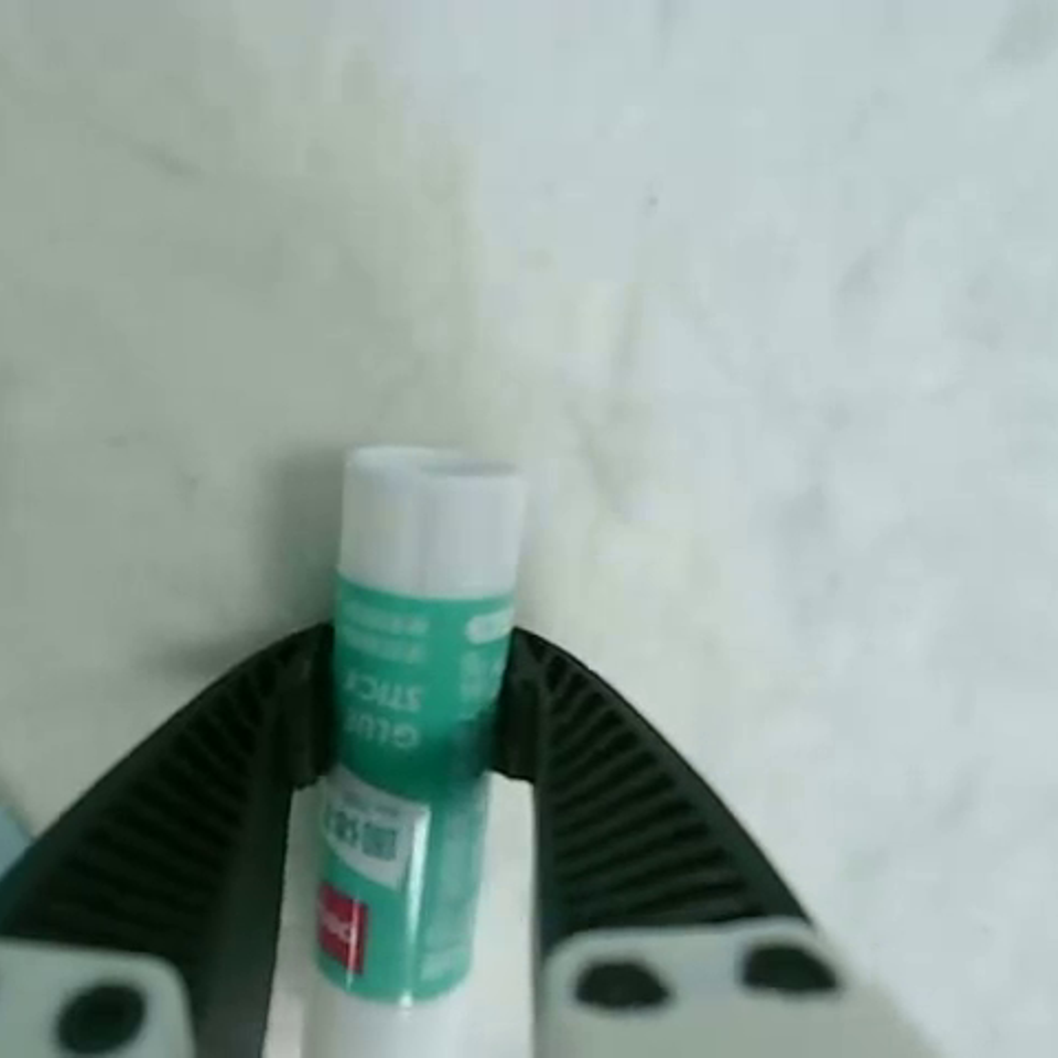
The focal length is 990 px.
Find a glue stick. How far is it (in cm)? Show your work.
Pixel: (433, 554)
Opposite edges: (335, 750), (487, 761)
Size in pixels = sqrt((487 - 335)^2 + (761 - 750)^2) = 152 px
Real size ≈ 2.0 cm
Distance = focal length * real size / size in pixels = 990 * 2.0 / 152 = 13.0 cm
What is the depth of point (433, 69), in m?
0.122
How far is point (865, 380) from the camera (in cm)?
13.6
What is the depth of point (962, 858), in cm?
15.6
